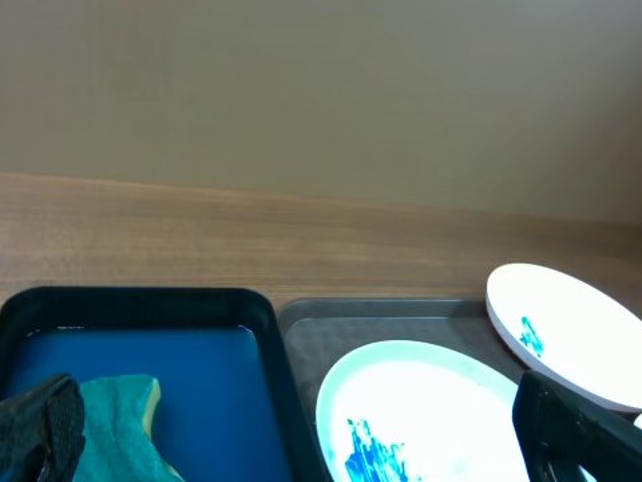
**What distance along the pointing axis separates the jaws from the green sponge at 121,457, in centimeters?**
8.3

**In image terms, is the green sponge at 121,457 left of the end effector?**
Yep.

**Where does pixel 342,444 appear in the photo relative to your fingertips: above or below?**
Below.

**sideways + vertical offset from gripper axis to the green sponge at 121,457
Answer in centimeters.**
left 9.3 and down 12.9

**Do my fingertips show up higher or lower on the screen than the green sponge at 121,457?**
Higher.

